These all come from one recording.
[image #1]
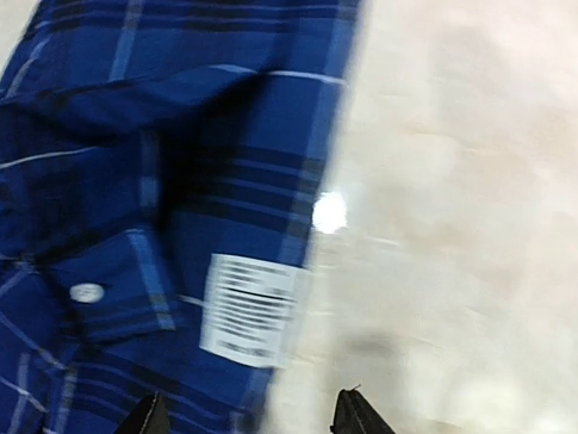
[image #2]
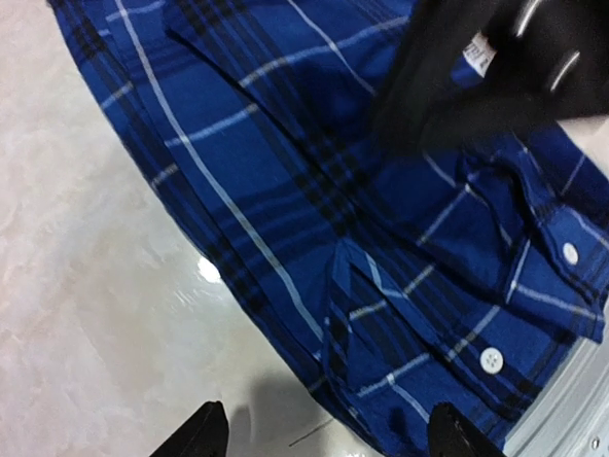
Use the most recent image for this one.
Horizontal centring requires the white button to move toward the left.
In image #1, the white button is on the left.
